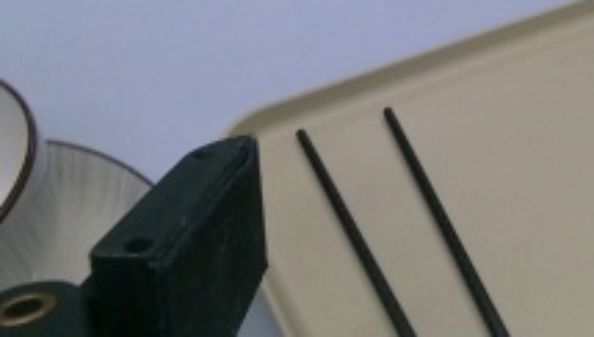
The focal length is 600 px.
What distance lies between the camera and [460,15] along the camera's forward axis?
0.325 m

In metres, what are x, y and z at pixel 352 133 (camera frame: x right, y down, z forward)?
(0.029, -0.018, 0.305)

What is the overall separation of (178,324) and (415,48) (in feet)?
0.906

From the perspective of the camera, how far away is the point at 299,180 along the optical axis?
0.988ft

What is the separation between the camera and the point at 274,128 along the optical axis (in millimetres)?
334

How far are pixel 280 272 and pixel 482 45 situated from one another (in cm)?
15.1

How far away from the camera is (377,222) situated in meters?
0.262

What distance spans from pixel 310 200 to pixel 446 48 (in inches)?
4.11

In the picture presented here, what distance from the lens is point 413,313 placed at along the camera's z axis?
0.746 ft

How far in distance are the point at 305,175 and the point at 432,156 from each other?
0.066m

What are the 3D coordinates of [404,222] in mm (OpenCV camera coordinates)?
(47, 23, 255)

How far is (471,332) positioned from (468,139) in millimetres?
92

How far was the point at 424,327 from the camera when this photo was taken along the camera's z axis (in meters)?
0.222

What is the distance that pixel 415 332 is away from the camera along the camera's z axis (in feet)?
0.727

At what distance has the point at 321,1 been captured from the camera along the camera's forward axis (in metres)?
0.401

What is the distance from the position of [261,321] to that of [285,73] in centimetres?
16.2

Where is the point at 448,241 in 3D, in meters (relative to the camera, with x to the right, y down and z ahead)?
(0.061, 0.030, 0.237)

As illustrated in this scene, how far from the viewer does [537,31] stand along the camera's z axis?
0.966 feet
